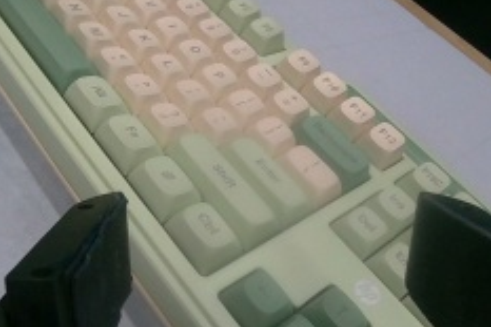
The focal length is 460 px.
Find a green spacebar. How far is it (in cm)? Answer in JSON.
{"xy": [55, 51], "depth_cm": 18.4}
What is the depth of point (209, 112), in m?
0.188
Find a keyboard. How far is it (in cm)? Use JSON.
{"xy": [182, 110], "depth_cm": 19.0}
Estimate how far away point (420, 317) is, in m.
0.163
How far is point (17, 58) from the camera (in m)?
0.185
